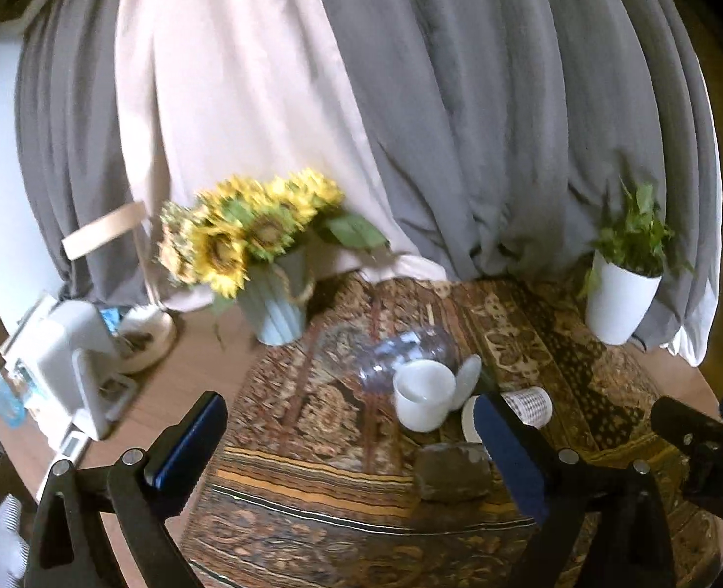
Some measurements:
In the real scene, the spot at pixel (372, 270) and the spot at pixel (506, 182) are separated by 312 mm, point to point.
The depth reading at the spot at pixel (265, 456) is 308 mm.
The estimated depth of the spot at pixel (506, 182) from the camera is 452 mm.
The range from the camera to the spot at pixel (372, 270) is 603 mm.
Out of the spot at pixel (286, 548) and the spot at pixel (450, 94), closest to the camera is the spot at pixel (286, 548).
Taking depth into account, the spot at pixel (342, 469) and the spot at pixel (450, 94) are 529 mm apart.
